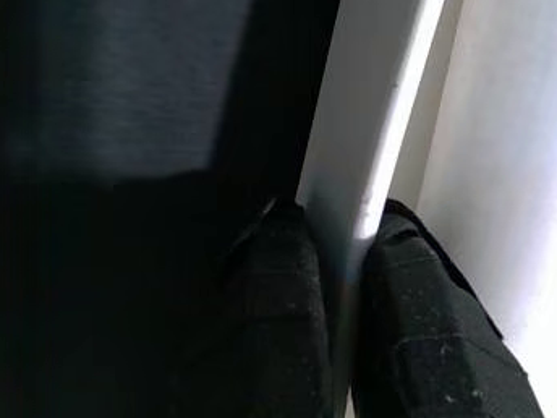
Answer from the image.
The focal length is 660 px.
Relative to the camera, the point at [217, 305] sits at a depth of 0.07 m.
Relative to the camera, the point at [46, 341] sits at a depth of 0.10 m.
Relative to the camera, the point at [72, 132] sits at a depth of 0.10 m.
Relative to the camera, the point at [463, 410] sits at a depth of 0.06 m.
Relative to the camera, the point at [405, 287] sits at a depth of 0.07 m.
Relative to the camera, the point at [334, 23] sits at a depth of 0.10 m.
